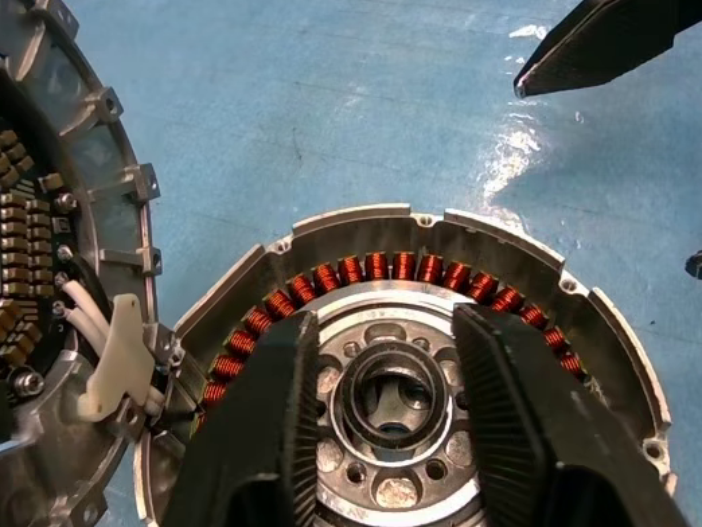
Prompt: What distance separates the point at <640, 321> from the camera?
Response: Approximately 145 millimetres

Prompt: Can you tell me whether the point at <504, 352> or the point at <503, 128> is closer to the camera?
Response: The point at <504, 352>

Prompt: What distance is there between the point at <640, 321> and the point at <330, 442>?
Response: Approximately 96 millimetres

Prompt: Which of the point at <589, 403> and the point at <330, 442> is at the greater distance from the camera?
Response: The point at <330, 442>

